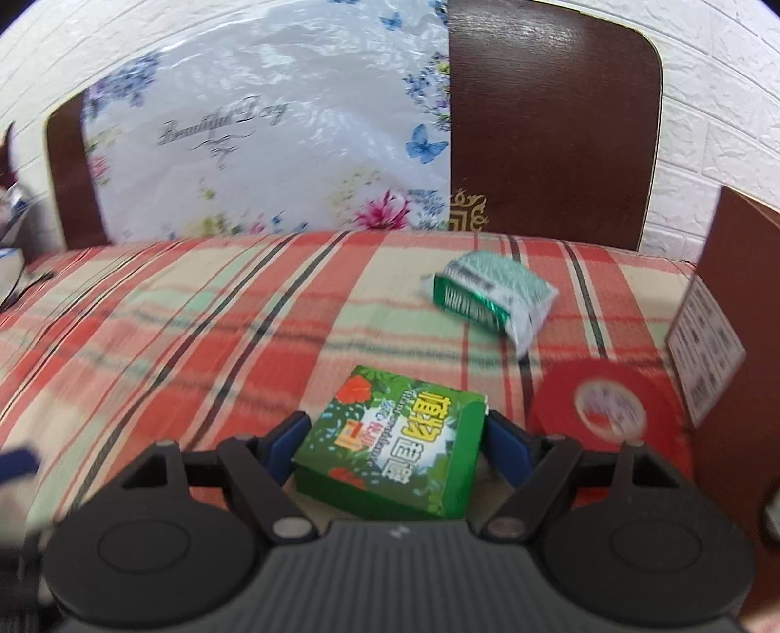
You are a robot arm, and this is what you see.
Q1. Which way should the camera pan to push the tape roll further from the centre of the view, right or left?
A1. left

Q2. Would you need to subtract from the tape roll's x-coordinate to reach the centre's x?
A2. yes

